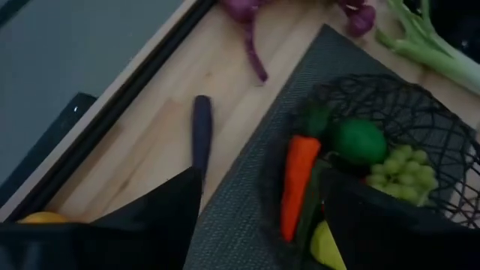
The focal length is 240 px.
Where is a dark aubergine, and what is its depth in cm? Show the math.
Location: (201, 130)
Endpoints: (191, 137), (211, 138)
Size in pixels = √((211 - 191)² + (138 - 137)²) = 20 px
Physical size ≈ 2.8 cm
Depth = focal length × physical size / size in pixels = 240 × 2.8 / 20 = 33.6 cm
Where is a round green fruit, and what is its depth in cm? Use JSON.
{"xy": [360, 140], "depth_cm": 33.2}
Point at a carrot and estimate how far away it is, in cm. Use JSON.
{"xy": [298, 180], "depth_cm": 32.6}
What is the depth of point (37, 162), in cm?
34.3
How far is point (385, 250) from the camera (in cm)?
6.7
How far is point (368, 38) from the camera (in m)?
0.447
